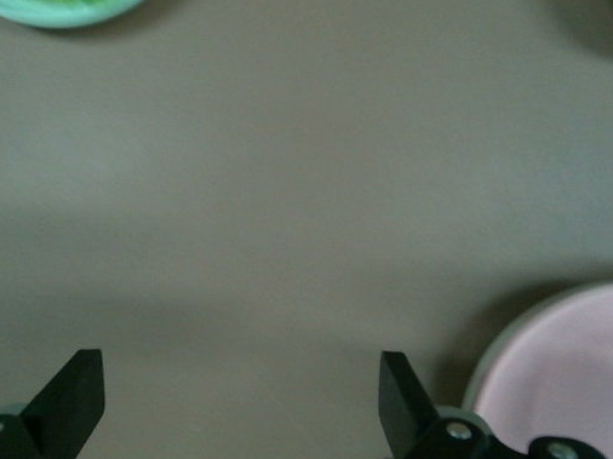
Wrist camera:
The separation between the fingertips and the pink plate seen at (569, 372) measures 230 mm.
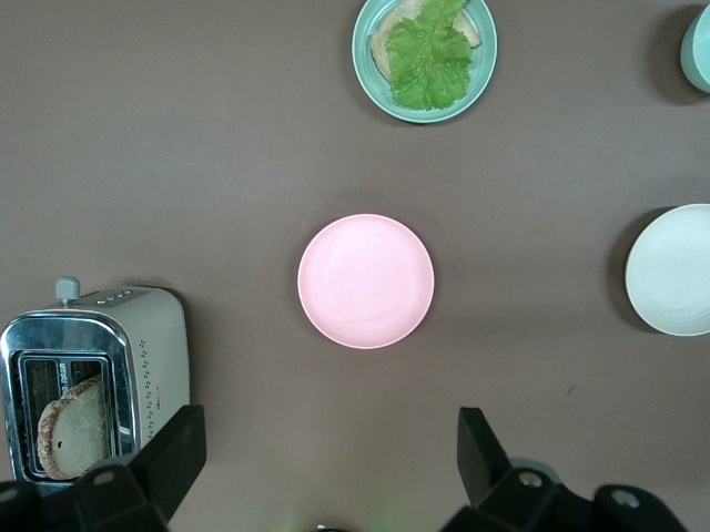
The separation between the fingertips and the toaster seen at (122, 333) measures 419 mm.
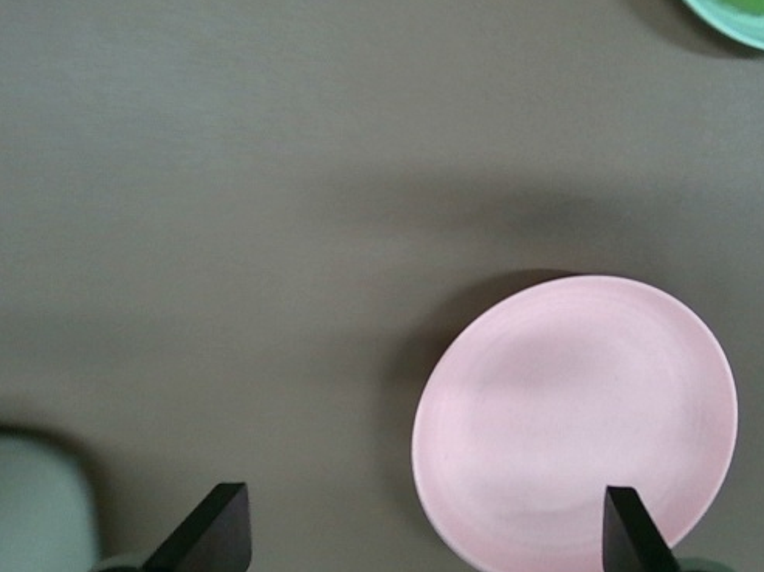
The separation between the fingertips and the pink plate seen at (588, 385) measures 226 mm.
